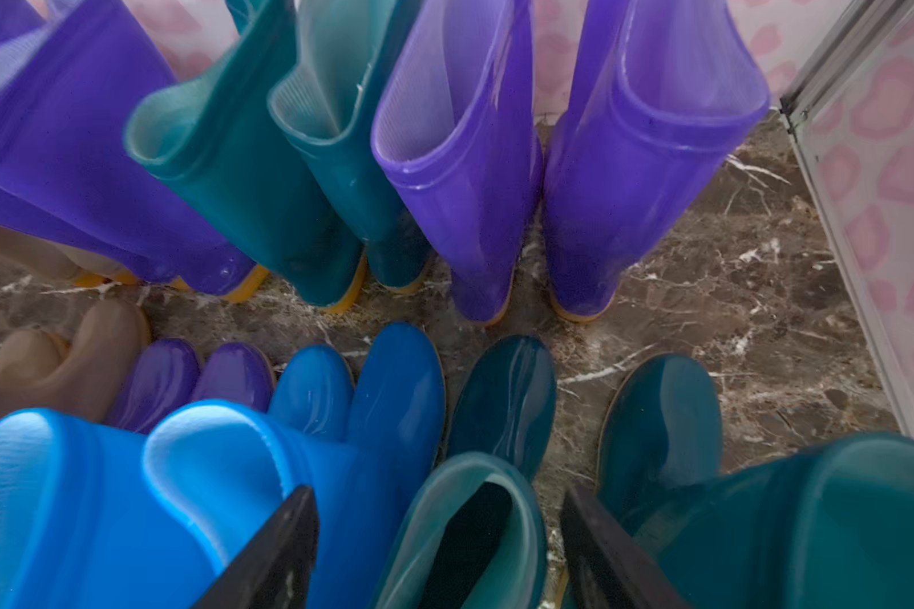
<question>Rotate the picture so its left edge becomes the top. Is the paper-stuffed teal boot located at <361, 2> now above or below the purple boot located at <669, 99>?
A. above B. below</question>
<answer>A</answer>
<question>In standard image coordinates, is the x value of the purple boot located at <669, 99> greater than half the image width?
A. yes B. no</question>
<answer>A</answer>
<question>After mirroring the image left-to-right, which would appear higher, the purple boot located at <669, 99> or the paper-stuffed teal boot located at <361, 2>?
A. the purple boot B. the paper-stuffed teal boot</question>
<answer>B</answer>
